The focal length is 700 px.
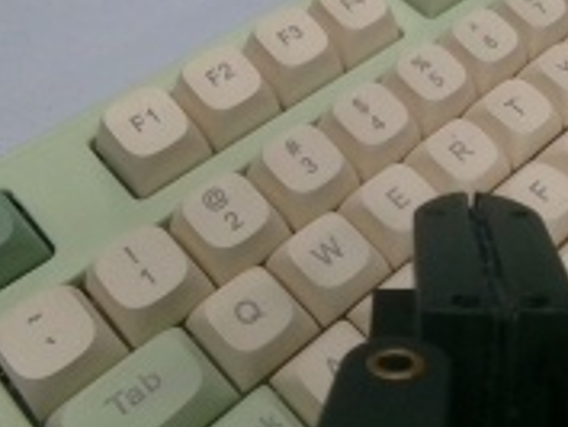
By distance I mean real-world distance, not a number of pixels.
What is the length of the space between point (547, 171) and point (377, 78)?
0.046m

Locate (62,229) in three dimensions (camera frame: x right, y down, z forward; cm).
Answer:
(-4.3, 0.3, 14.6)

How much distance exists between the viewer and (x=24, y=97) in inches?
8.29

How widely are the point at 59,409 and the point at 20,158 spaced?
5.7 centimetres

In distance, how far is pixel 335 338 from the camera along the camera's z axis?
0.126 metres

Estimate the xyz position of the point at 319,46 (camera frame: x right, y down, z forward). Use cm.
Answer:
(0.9, -3.8, 16.0)

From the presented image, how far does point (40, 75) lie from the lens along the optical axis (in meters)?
0.215

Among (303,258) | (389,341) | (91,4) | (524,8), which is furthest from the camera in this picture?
(91,4)

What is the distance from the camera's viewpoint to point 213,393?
0.123 metres

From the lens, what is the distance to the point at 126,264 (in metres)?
0.133

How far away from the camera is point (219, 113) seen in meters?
0.151

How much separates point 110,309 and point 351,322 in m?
0.043

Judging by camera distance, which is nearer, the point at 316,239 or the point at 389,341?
the point at 389,341

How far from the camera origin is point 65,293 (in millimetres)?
130

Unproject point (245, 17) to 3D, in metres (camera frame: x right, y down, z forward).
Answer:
(-0.011, -0.062, 0.224)

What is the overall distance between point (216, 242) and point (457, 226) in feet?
0.198

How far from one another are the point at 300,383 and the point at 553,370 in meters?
0.059

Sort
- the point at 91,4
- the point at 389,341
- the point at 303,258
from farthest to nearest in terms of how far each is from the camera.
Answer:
1. the point at 91,4
2. the point at 303,258
3. the point at 389,341

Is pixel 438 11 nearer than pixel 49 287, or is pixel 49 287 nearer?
pixel 49 287

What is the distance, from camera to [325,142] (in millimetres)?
146

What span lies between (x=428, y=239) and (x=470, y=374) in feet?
0.060

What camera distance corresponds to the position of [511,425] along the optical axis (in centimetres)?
7.1

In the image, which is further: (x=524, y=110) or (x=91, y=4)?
(x=91, y=4)
